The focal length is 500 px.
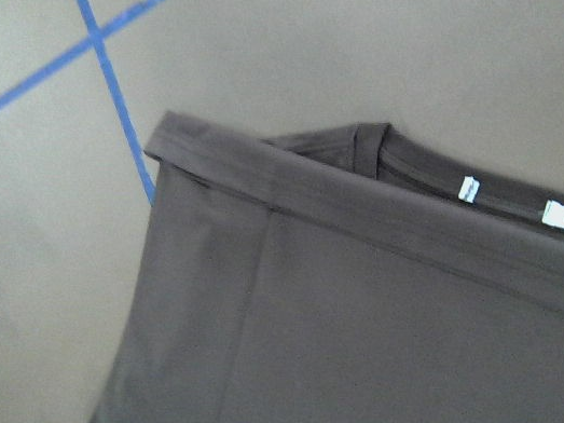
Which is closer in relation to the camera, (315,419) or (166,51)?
(315,419)

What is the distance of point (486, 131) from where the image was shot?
30.0 cm

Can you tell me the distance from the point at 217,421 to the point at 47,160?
0.26m

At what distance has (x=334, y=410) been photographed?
339mm

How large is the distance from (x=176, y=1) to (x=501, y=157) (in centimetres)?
25.6

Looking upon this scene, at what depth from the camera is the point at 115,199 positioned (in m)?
0.41

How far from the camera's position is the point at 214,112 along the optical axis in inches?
14.51

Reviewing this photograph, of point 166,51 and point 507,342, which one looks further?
point 166,51

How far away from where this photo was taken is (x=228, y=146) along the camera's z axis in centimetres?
36.4

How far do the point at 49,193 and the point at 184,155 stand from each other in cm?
13.7

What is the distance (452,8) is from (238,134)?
0.16 m

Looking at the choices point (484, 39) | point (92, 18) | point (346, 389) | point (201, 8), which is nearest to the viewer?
point (484, 39)

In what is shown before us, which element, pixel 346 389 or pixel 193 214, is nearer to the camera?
pixel 346 389

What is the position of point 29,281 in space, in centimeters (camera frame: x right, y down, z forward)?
(-21.9, 6.1, 44.2)

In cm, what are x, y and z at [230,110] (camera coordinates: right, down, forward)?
(-3.7, -7.3, 36.4)

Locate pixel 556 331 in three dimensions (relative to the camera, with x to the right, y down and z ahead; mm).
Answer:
(164, 72, 288)

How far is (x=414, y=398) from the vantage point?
1.049 feet

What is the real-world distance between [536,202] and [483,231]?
1.36 inches

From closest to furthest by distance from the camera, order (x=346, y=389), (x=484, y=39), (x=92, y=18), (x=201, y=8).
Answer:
(x=484, y=39), (x=346, y=389), (x=201, y=8), (x=92, y=18)

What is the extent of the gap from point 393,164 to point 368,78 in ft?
0.19

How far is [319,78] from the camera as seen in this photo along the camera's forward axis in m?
0.34

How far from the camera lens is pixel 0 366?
46.1cm

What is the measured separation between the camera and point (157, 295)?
1.287 feet
